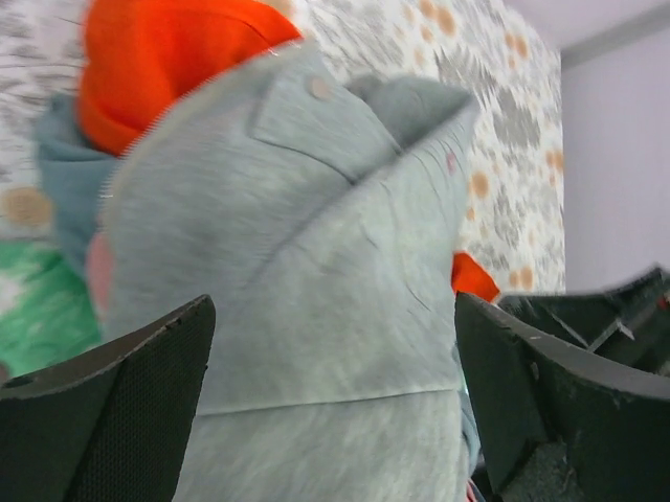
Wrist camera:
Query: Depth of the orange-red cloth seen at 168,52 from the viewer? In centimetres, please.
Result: 23cm
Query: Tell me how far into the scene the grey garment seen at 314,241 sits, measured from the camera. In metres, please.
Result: 0.20m
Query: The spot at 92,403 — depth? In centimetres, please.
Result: 8cm
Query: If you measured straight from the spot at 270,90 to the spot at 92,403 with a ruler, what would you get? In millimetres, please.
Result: 187mm
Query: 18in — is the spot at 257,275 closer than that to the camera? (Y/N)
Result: Y
